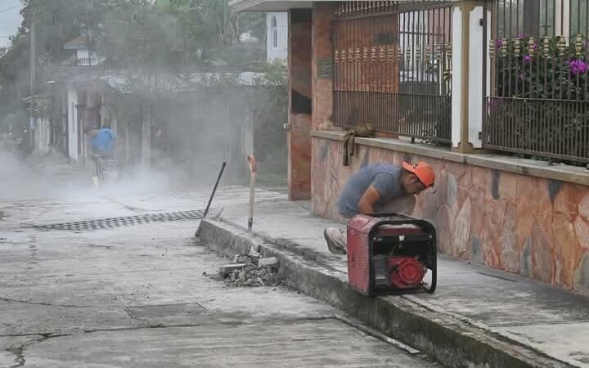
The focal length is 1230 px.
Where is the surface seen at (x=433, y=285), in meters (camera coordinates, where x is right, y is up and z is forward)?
(1.10, -0.80, 9.64)

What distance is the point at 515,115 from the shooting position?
37.2 ft

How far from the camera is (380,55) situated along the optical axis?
15.1m

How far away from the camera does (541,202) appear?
10.3 m

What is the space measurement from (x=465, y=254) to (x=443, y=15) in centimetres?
260

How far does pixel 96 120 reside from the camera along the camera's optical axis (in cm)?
4600

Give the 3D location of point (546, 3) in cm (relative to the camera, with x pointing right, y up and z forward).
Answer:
(223, 160, 1085)

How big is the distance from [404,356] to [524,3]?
170 inches

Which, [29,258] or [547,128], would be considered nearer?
[547,128]

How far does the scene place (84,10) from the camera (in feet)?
191

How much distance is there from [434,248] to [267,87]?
24.3 m

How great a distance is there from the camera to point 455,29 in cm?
1225

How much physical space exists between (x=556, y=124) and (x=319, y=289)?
2.60 m

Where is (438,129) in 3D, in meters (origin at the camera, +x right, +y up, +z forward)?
(1.52, 0.58, 12.98)

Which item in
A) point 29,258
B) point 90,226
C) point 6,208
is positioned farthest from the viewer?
point 6,208

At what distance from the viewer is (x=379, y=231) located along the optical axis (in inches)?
372

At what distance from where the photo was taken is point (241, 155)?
34.9 m

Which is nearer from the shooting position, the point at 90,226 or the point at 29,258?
the point at 29,258

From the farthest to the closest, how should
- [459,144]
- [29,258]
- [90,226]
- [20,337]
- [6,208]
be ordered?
1. [6,208]
2. [90,226]
3. [29,258]
4. [459,144]
5. [20,337]

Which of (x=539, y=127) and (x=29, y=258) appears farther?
(x=29, y=258)

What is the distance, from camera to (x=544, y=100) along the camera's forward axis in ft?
35.2

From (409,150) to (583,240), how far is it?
400 centimetres

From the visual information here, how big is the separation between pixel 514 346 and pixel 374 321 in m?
2.23
